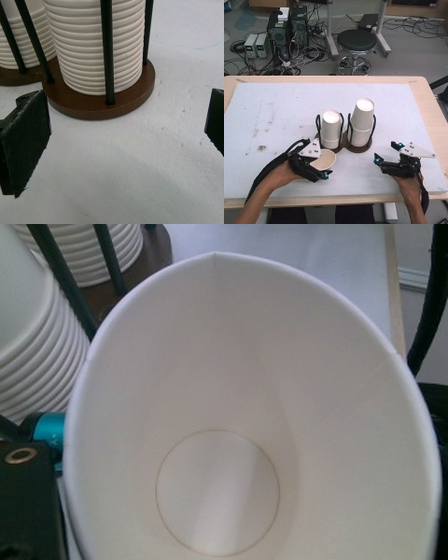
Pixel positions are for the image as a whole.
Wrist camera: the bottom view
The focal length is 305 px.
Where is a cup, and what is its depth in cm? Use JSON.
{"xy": [238, 406], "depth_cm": 12.6}
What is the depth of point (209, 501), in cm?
12.4
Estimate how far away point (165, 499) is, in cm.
12.4
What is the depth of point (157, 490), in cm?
12.5
